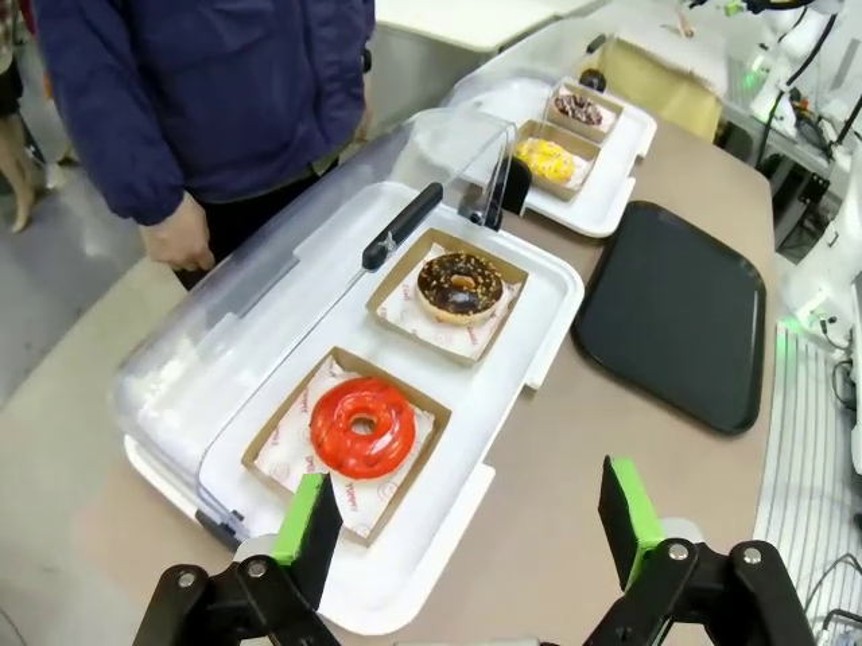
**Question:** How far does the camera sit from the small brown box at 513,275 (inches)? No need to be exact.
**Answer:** 22

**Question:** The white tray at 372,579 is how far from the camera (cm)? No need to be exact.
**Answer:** 36

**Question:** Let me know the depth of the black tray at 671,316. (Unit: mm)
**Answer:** 576

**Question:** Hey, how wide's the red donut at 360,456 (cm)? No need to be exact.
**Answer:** 9

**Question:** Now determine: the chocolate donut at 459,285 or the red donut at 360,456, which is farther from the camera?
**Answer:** chocolate donut

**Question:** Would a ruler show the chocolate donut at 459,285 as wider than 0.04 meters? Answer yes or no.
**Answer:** Yes

